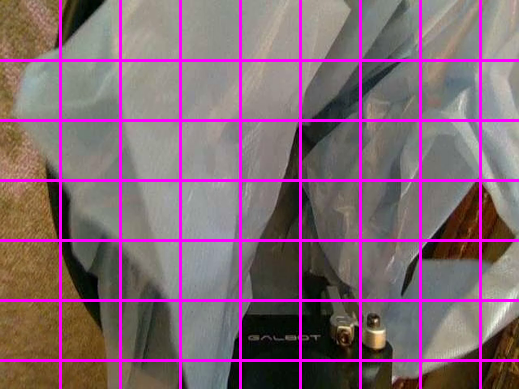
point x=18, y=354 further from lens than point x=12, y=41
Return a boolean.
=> True
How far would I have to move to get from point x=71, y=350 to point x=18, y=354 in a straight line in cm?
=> About 5.3cm
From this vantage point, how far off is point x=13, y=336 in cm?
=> About 31.6cm
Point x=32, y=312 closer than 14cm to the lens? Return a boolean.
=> False
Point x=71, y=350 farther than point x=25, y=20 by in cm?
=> About 8.0cm
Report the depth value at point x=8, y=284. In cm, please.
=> About 30.3cm
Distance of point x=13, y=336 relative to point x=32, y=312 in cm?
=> About 2.8cm
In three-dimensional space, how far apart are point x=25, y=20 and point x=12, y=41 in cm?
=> About 2.0cm
